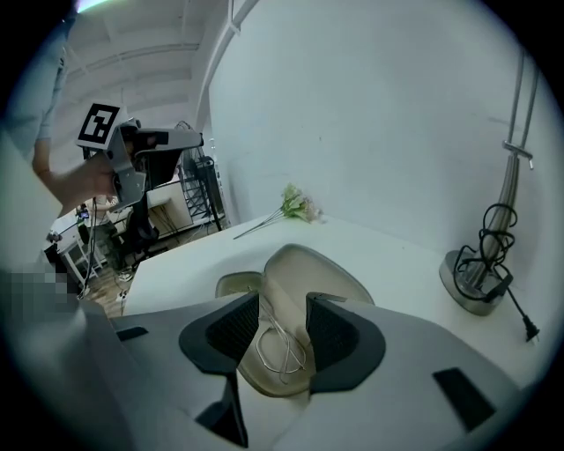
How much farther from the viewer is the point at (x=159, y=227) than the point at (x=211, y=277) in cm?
175.9 centimetres
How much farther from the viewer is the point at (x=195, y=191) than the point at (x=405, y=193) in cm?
213.4 centimetres
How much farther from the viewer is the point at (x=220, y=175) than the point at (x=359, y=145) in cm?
123.5 centimetres
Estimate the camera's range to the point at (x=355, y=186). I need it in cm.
33.4 centimetres
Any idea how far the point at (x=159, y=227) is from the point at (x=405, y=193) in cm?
314.9 centimetres
